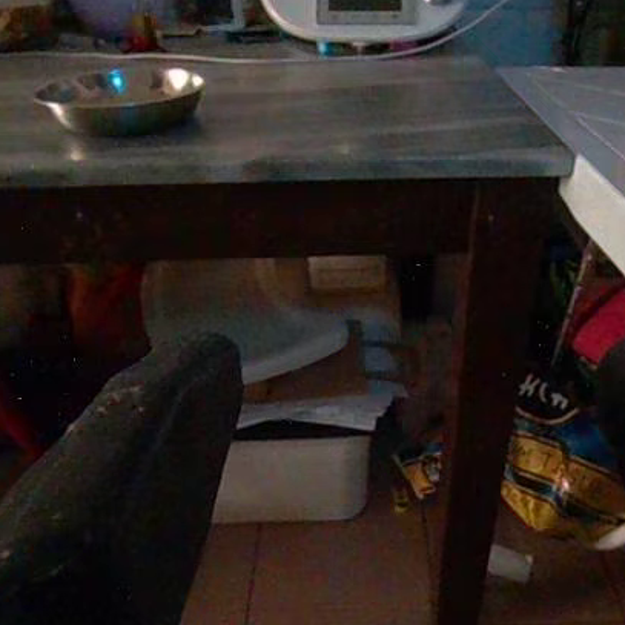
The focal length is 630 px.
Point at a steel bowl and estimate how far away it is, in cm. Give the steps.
Pixel: (120, 109)
Edge pixels: (43, 104), (198, 100)
Apparent span = √((198 − 43)² + (104 − 100)²) = 155 px
Actual span ≈ 11.5 cm
Depth = focal length × actual span / apparent span = 630 × 11.5 / 155 = 46.7 cm
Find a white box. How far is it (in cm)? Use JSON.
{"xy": [310, 478], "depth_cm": 90.5}
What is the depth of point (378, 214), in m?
0.494
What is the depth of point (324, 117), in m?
0.537
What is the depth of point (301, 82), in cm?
64.9
